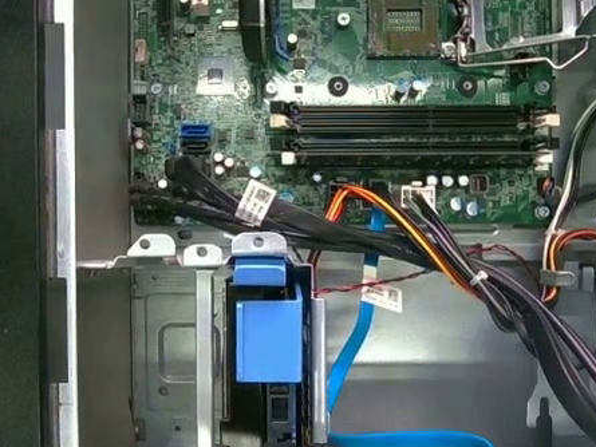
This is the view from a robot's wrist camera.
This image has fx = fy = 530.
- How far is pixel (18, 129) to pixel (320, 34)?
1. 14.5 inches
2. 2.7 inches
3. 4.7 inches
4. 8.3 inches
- 4
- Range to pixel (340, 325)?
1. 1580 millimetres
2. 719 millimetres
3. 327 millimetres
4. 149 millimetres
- 3
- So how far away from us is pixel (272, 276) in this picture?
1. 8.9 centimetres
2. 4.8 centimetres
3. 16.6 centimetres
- 3
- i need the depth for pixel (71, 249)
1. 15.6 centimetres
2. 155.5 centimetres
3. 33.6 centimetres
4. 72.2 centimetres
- 1
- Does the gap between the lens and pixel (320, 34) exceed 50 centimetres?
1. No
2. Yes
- 1
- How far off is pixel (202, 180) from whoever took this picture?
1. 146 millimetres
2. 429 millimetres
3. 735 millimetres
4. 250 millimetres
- 4
